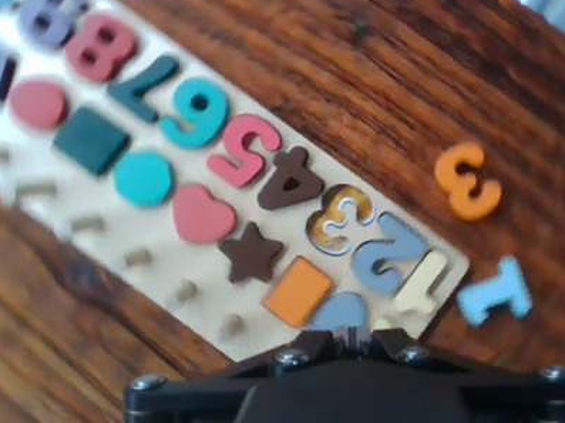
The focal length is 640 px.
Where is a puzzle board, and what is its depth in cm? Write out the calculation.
Pixel: (14, 138)
Endpoints: (97, 259), (227, 80)
Size in pixels = sqrt((227 - 97)**2 + (259 - 80)**2) = 221 px
True size ~ 14.2 cm
Distance from the camera = focal length * true size / size in pixels = 640 * 14.2 / 221 = 41.1 cm
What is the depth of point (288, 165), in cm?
41.3
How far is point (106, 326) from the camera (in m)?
0.43
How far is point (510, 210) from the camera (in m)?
0.43
